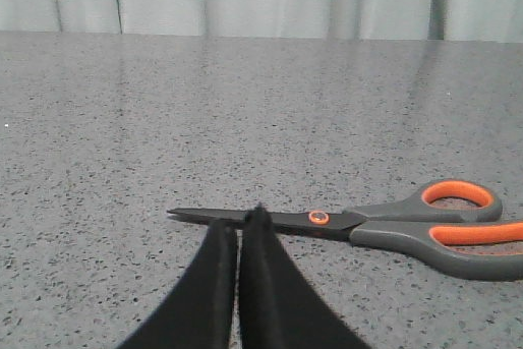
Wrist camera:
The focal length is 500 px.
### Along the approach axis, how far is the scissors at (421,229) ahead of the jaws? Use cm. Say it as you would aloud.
Twelve centimetres.

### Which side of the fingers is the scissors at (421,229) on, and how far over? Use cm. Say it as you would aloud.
Right: ten centimetres.

